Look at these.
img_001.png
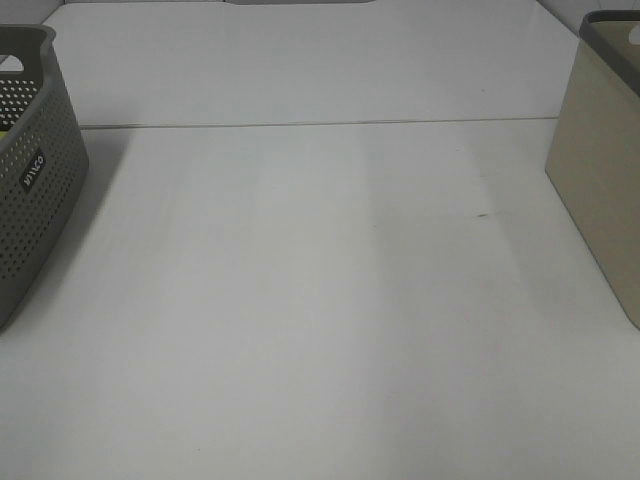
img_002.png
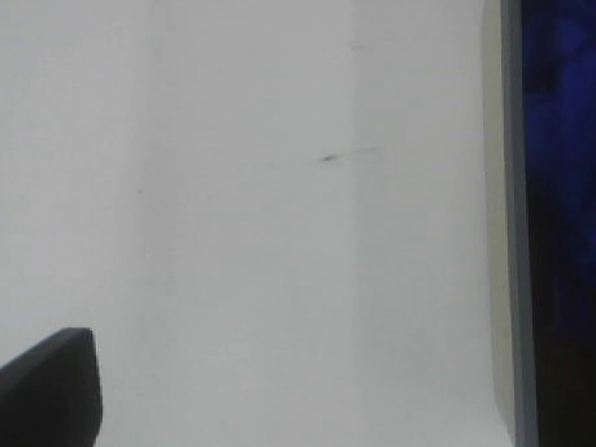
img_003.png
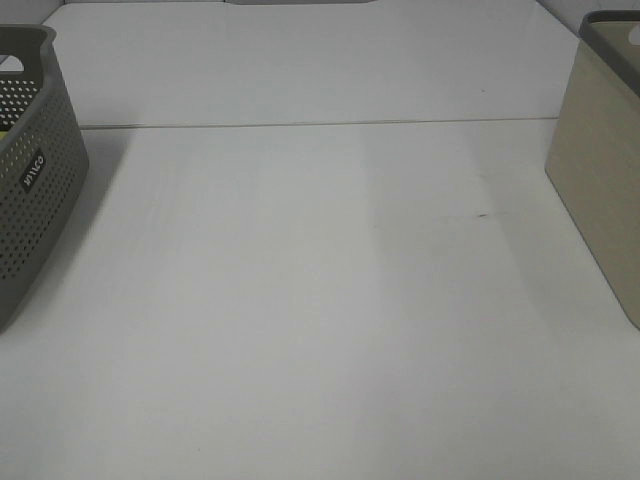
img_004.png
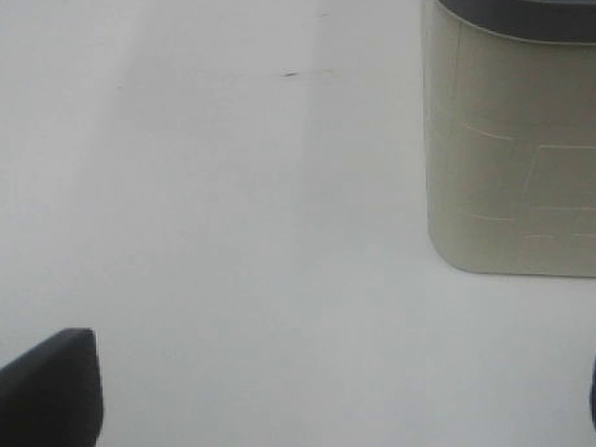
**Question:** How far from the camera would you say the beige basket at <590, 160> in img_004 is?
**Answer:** approx. 310 mm

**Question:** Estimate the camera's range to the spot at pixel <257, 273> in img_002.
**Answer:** approx. 472 mm

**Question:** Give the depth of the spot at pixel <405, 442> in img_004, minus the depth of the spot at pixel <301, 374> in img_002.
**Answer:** -98 mm

